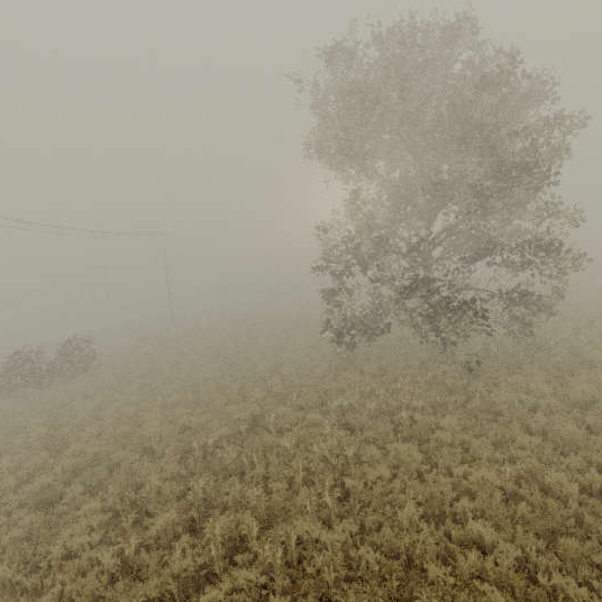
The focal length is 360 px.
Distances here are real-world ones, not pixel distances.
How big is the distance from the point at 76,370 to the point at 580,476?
27.4 metres

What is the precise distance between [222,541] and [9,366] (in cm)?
2213

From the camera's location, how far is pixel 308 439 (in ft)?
36.1

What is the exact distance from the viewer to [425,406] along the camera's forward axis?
1162 cm

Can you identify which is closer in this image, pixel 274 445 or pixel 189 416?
pixel 274 445

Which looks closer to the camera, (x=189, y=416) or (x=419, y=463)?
(x=419, y=463)

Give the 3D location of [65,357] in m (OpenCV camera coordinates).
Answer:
(-15.71, 3.75, 25.25)

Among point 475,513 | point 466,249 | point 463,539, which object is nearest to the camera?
point 463,539

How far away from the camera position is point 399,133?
15.9 metres

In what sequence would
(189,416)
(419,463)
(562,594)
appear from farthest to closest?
(189,416), (419,463), (562,594)

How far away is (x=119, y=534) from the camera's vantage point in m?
8.31

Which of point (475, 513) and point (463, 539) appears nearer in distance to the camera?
point (463, 539)

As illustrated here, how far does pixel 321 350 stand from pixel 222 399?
287 inches

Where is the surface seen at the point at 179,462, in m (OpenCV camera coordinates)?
(-3.62, 4.82, 11.28)

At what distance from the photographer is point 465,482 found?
7.89m

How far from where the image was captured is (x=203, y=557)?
6676 mm

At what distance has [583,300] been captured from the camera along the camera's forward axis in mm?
22979

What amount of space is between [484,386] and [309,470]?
7.36 metres

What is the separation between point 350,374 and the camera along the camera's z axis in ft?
50.5

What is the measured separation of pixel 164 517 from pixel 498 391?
33.8ft

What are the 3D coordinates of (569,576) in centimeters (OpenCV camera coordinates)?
(406, 413, 541)
